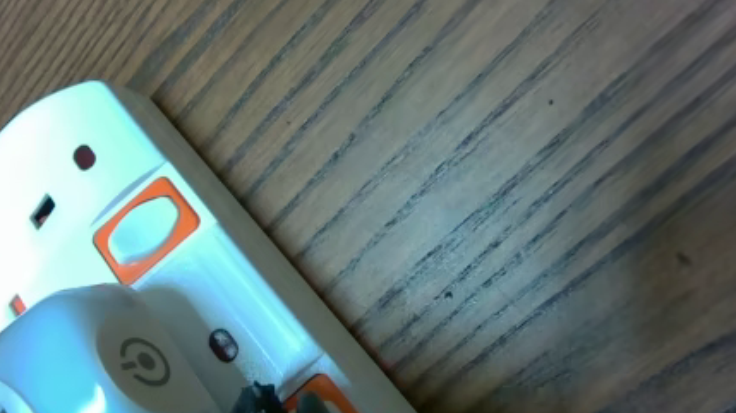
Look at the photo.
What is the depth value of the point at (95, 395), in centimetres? 7.6
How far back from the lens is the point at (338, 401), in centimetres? 10.3
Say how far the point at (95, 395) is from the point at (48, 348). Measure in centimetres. 1.2
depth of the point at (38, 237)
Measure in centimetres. 12.2
